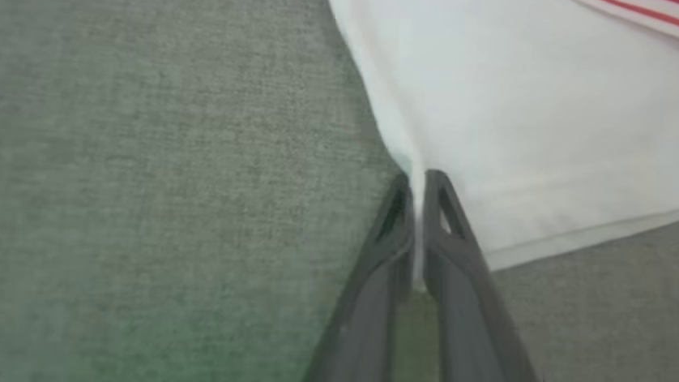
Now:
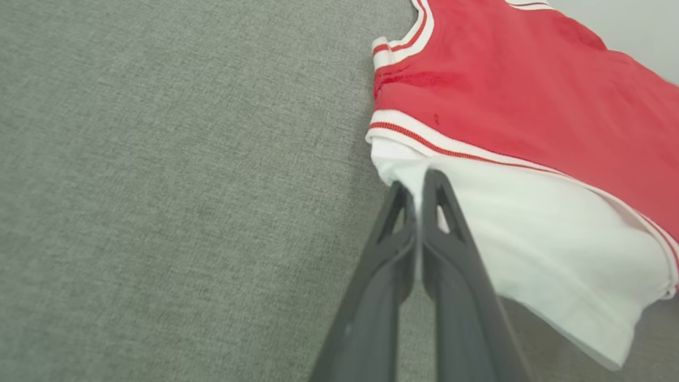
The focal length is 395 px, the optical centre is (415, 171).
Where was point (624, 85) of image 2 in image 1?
out of view
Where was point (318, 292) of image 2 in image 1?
[147, 144]
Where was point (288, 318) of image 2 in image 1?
[85, 199]
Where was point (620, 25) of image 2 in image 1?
out of view
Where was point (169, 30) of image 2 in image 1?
out of view
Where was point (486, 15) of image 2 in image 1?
out of view
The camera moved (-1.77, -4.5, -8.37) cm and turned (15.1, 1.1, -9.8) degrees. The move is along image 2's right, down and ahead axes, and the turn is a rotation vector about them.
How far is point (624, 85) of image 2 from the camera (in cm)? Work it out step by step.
In image 1: out of view, so can't triangulate
Depth ≈ 36.8 cm
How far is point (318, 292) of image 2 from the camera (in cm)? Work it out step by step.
In image 1: (147, 144)
Lens distortion: small
Corrected for the turn = (147, 144) rotated by (-15.1, -1.1, 9.8) degrees = (135, 202)
Disparity in x = 135 − 318 = -183 px
Pixels from centre = 135 − 415 = -280 px
Depth = (focal length × move right − pixels from centre × move ahead) / disparity = (395 × (-1.77) − (-280) × (-8.37)) / (-183) = (-699.15 − 2343.6) / (-183) = -3042.75 / (-183) = 16.6 cm
